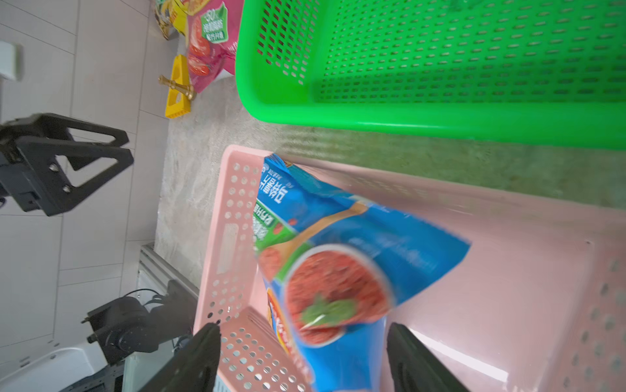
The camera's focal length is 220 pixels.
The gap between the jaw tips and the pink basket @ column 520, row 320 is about 18.7 cm.
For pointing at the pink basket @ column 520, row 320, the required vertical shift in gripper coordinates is down.
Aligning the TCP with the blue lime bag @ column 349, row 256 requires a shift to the right.
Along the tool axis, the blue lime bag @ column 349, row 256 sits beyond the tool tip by 4.5 cm.
